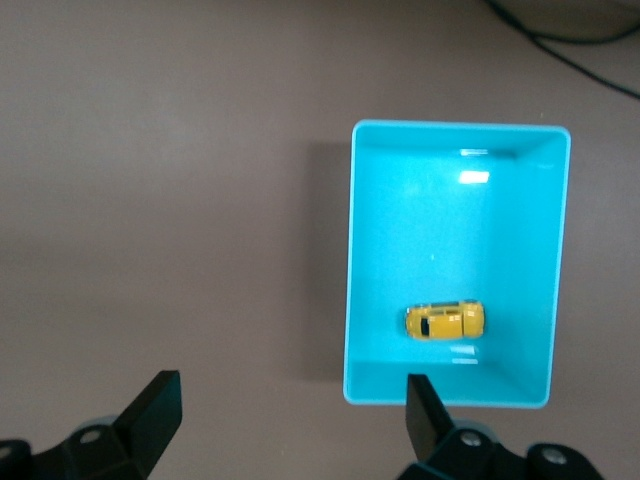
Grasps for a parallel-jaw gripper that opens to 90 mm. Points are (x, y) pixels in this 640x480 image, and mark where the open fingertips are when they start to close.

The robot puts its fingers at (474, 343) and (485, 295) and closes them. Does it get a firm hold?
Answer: No

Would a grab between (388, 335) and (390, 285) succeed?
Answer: No

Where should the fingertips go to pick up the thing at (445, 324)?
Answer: [[431, 293], [435, 345]]

